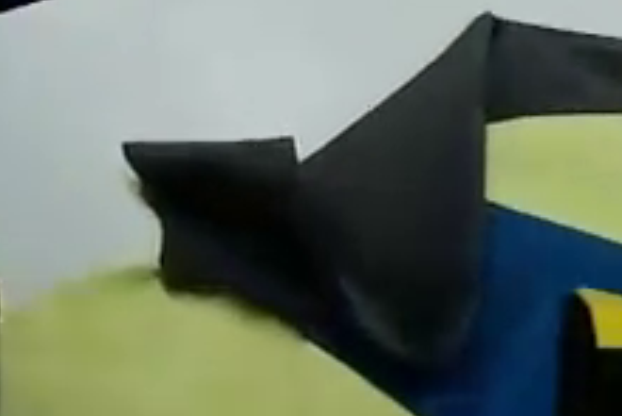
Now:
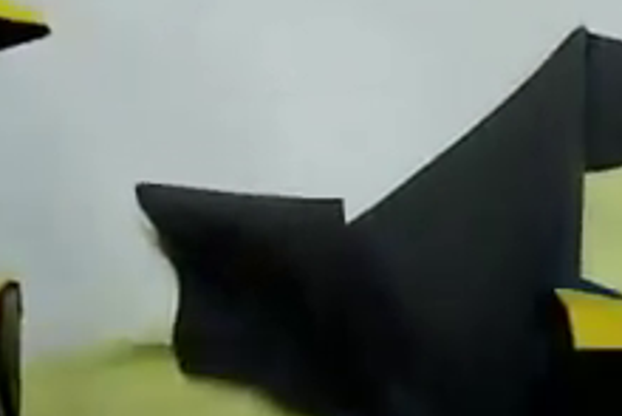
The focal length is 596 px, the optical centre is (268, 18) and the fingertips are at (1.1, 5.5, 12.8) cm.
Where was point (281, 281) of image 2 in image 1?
[247, 208]
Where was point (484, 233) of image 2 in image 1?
[409, 166]
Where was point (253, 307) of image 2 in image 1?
[224, 231]
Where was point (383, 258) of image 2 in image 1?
[331, 185]
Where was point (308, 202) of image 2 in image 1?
[266, 142]
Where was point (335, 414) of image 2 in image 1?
[293, 309]
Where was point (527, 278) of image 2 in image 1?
[444, 199]
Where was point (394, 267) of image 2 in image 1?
[340, 191]
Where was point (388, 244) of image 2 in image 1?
[335, 174]
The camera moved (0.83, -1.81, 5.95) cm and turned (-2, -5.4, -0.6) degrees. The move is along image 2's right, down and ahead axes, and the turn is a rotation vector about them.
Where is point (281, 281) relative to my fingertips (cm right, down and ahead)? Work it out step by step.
Same point in image 1: (247, 208)
Lens distortion: too large to triangulate
Depth ≈ 18.3 cm
Right of the camera ≈ 0.4 cm
Down from the camera ≈ 8.7 cm
From the fingertips = (right, down, depth) - fingertips = (0.4, 8.7, 18.3) - (1.1, 5.5, 12.8) = (-0.7, 3.2, 5.5) cm
Between the fingers? no
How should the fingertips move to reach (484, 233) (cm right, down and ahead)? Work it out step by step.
Same point in image 1: (409, 166)
Lens distortion: too large to triangulate
Depth ≈ 19.5 cm
Right of the camera ≈ 7.8 cm
Down from the camera ≈ 7.7 cm
From the fingertips = (right, down, depth) - fingertips = (7.8, 7.7, 19.5) - (1.1, 5.5, 12.8) = (6.7, 2.2, 6.7) cm
Between the fingers? no
